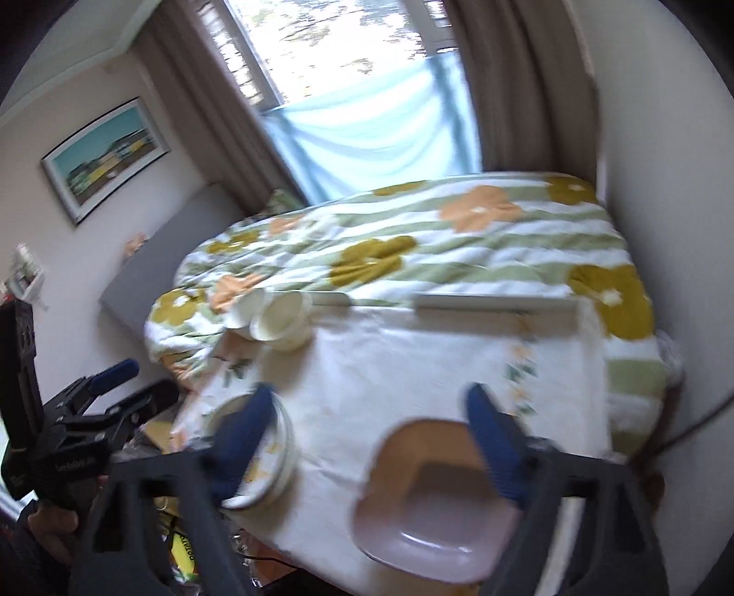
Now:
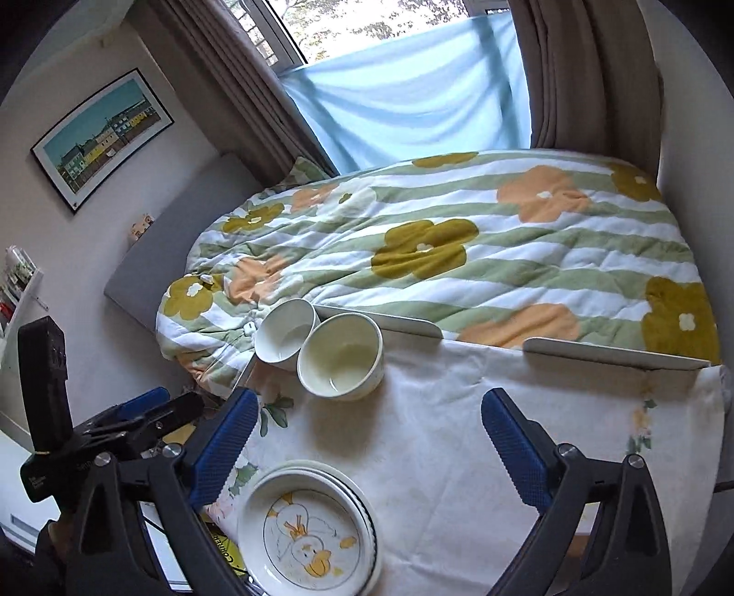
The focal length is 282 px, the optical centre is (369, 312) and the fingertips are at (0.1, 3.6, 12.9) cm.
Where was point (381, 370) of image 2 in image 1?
[310, 328]
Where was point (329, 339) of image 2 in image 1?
[277, 310]
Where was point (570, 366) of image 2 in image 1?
[454, 315]
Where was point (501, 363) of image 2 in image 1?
[395, 317]
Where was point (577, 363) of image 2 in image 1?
[460, 313]
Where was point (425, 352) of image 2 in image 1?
[341, 315]
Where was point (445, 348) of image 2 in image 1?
[355, 311]
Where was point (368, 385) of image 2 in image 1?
[297, 336]
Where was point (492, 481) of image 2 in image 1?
[385, 399]
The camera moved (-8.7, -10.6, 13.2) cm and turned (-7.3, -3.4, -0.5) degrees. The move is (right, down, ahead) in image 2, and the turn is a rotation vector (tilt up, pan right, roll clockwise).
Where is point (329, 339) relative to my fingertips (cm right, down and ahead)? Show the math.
Match in image 1: (277, 310)
Lens distortion: small
Without the rotation = (277, 310) rotated by (7.3, 3.4, 0.5) degrees = (295, 273)
Parallax in y = 273 - 339 = -66 px
Pixels from centre = 273 - 312 = -39 px
Depth = (focal length * move down - pixels from centre * move ahead) / parallax = (282 * (-10.6) - (-39) * 13.2) / (-66) = (-2989.2 - (-514.8)) / (-66) = -2474.4 / (-66) = 37.5 cm
Right of the camera = (x - centre x) * depth / focal length = (329 - 369) * 37.5 / 282 = -5.3 cm
Down from the camera = (y - centre y) * depth / focal length = (339 - 312) * 37.5 / 282 = 3.6 cm
Offset = (right, down, depth) - fingertips = (-5.3, 3.6, 37.5) - (0.1, 3.6, 12.9) = (-5.4, 0.0, 24.6) cm
If I closed now, would that point be between the fingertips? no
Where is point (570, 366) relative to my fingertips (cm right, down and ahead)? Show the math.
Match in image 1: (454, 315)
Lens distortion: too large to triangulate
Depth: about 25.6 cm
Right of the camera: about 22.9 cm
Down from the camera: about 6.0 cm
Offset = (right, down, depth) - fingertips = (22.9, 6.0, 25.6) - (0.1, 3.6, 12.9) = (22.8, 2.4, 12.7) cm
If I closed now, would that point be between the fingertips? no
